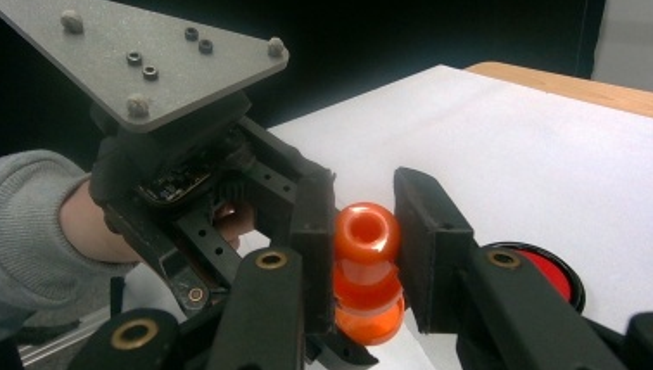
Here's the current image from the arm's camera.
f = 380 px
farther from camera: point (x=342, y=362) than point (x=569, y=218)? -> No
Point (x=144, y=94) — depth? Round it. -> About 0.11 metres
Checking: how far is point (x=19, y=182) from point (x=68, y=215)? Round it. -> About 0.04 metres
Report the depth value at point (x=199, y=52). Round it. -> About 0.12 metres
